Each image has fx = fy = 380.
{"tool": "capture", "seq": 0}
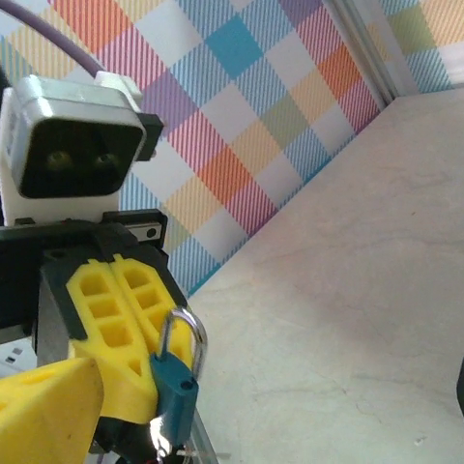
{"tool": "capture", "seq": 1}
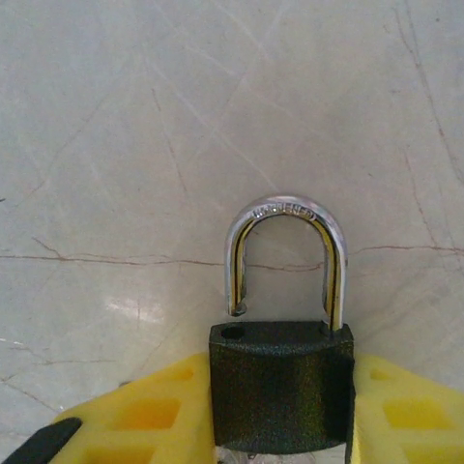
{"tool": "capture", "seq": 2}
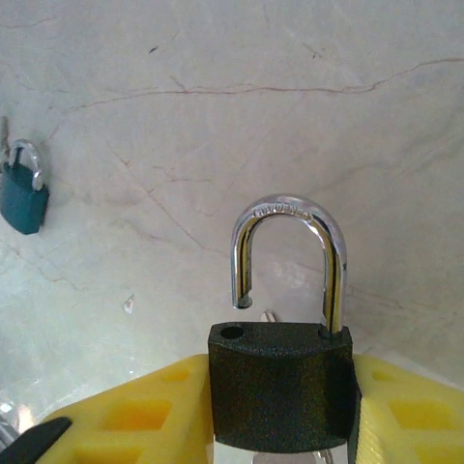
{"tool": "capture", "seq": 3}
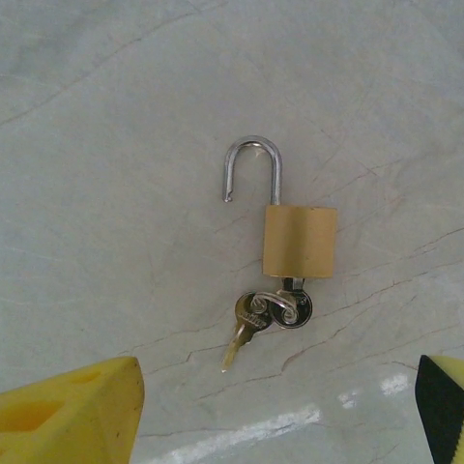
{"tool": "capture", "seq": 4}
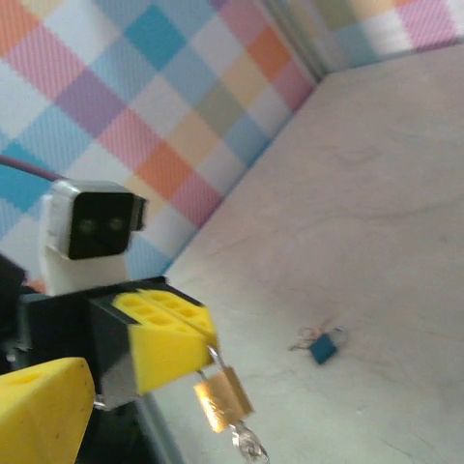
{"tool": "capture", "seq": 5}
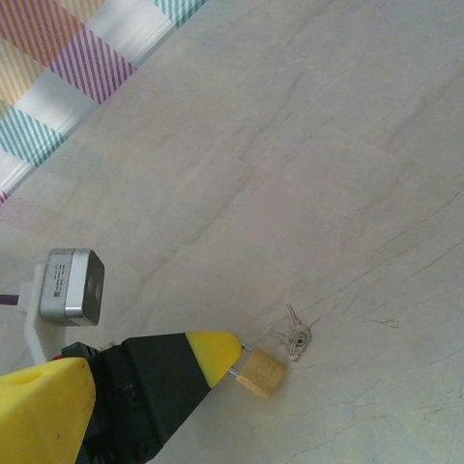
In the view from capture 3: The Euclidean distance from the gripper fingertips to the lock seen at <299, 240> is 4.9 cm.
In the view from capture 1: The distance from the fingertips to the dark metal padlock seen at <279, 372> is 1.5 cm.
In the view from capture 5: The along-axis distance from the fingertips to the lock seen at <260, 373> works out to 11.0 cm.
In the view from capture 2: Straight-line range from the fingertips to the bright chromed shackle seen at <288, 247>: 3.7 cm.
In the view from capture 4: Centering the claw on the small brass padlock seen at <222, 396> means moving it 2.6 cm to the left and 7.6 cm down.
